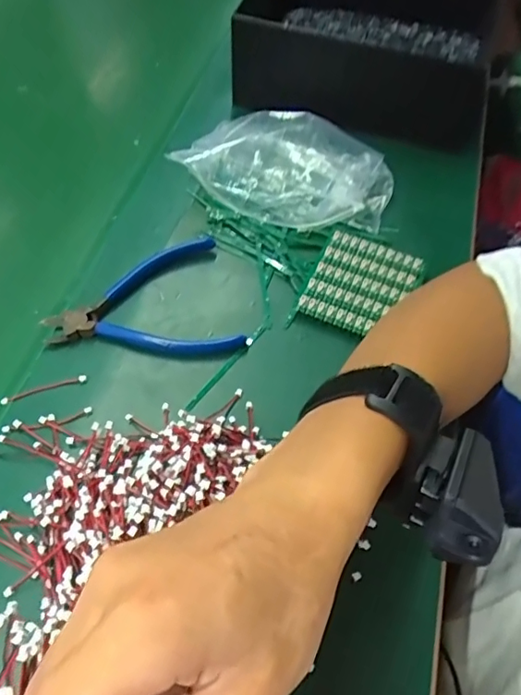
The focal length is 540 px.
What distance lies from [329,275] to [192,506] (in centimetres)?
21.6

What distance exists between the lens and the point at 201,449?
31.4cm

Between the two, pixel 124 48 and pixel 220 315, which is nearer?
pixel 220 315

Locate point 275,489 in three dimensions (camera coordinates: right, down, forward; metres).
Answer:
(0.006, 0.053, 0.203)

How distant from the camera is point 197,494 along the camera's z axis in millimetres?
289

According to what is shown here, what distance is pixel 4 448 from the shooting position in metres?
0.35

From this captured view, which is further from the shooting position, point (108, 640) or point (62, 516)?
point (62, 516)

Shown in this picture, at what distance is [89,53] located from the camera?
4.035 ft

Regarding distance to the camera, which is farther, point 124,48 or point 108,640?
point 124,48

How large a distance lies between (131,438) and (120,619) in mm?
211

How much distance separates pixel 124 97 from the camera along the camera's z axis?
1.27m

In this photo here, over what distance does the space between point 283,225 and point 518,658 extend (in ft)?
1.21

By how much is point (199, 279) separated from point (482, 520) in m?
0.29

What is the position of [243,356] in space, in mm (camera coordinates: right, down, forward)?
(-13, 6, 397)

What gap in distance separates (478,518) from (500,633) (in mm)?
251

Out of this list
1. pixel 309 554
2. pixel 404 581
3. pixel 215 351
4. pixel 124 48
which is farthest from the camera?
pixel 124 48

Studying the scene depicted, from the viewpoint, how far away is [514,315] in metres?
0.30

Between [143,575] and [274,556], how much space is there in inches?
1.69

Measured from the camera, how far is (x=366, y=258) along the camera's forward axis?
1.424ft

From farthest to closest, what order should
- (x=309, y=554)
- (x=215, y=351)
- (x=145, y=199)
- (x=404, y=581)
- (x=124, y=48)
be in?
(x=124, y=48), (x=145, y=199), (x=215, y=351), (x=404, y=581), (x=309, y=554)

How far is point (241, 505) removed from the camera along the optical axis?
197mm

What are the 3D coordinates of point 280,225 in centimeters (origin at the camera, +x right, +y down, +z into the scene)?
(1.6, -10.1, 44.6)

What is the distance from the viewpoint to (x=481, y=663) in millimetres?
403
